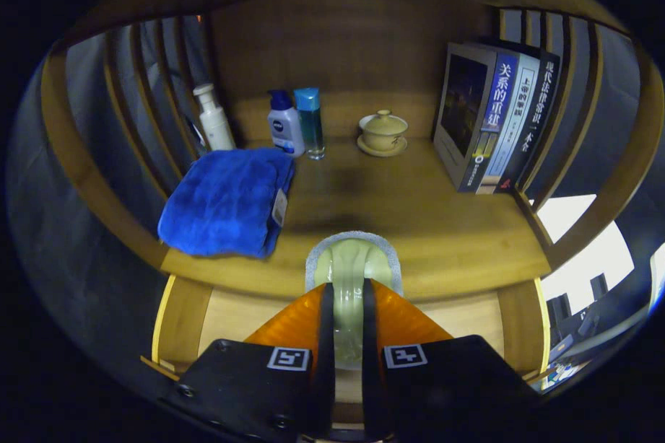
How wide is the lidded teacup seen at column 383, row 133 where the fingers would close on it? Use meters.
0.075 meters
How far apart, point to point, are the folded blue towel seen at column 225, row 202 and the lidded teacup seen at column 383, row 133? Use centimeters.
26.5 centimeters
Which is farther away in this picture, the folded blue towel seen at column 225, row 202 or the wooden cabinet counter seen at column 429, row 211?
the wooden cabinet counter
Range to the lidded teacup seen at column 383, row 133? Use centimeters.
37.1 centimeters
